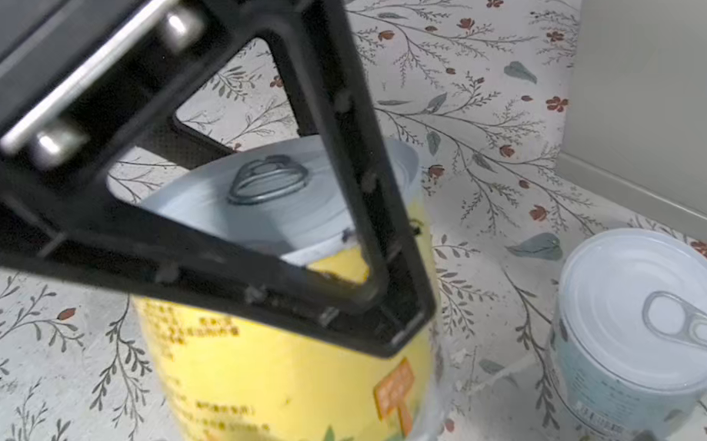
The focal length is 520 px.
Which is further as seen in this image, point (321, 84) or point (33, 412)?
point (33, 412)

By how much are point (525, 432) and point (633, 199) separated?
15.1cm

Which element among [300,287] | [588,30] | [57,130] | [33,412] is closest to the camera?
[57,130]

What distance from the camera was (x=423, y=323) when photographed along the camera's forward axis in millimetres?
103

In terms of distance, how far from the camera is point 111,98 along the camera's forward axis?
0.072 metres

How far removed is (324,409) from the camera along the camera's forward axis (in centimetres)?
11.9

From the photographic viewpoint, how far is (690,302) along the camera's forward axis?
216 mm

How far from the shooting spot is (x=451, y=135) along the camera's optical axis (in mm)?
382

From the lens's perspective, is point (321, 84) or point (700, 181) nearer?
point (321, 84)

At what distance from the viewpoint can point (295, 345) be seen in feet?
0.367

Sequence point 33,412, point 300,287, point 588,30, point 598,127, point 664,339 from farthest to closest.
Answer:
point 33,412 > point 598,127 > point 588,30 > point 664,339 > point 300,287

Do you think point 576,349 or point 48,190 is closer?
point 48,190

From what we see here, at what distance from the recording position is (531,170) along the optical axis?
34.8 centimetres

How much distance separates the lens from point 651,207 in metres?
0.301

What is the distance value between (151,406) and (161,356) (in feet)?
0.694

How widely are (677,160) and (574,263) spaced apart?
0.095m

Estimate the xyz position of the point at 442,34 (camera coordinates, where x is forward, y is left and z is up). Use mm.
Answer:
(453, -82, 159)

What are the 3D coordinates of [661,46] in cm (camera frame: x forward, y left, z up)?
(22.9, -14.9, 7.9)

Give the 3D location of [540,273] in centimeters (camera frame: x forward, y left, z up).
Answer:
(30.4, -11.3, -2.9)

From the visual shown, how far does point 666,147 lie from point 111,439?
335 millimetres

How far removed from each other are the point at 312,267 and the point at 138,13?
55 mm

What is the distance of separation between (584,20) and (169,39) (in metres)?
0.242

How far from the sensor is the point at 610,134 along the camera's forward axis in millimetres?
287
